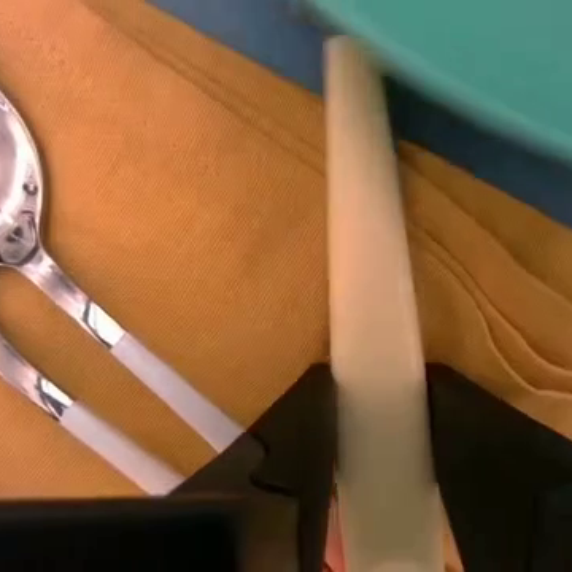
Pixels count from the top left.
Question: how far to strafe and how far to raise or lower to aim at the napkin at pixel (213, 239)
Answer: Left by 3.3cm; up by 3.0cm

Question: Is the pale stick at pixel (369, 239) inside 2cm of the manipulator's finger tips?
Answer: No

Question: fingertips to the napkin, forward component along the approach axis only?
Answer: 0.5cm

